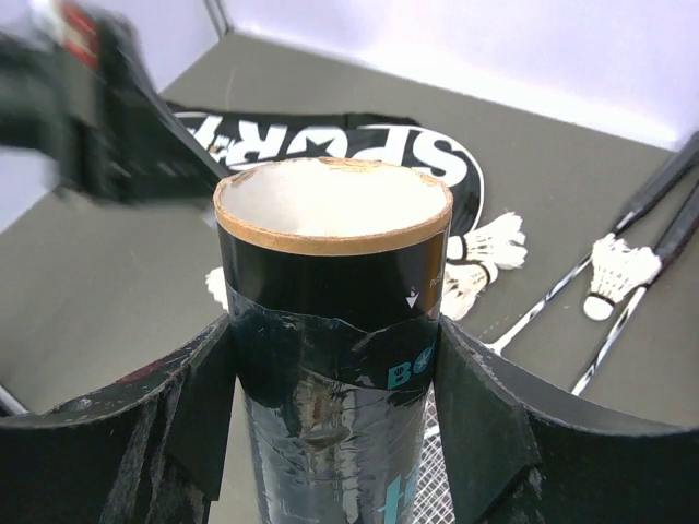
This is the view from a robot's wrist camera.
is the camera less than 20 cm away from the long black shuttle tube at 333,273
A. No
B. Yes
B.
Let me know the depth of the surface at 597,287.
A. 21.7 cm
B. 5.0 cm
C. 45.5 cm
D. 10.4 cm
C.
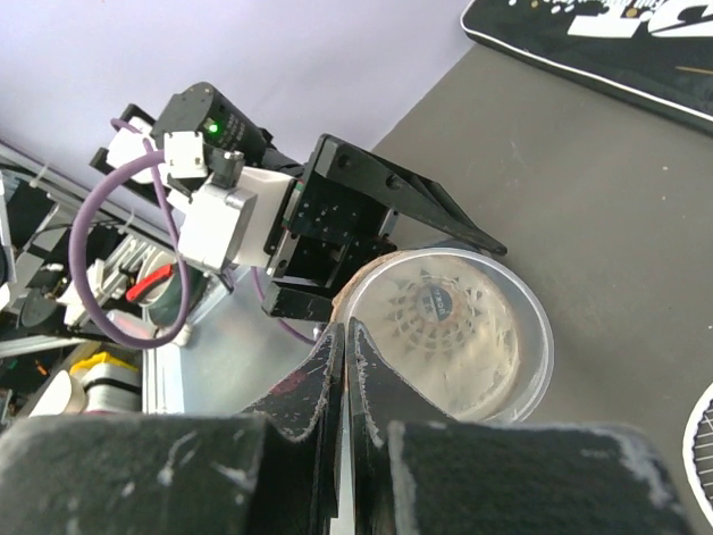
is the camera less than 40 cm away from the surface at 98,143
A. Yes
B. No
B.
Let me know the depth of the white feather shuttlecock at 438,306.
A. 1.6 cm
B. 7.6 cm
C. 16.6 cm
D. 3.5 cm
C.
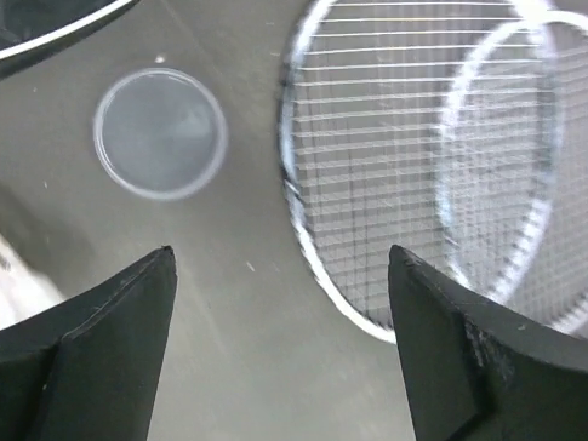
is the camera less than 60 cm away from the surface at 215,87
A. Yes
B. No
A.
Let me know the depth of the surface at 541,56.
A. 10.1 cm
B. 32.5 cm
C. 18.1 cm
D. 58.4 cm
B.
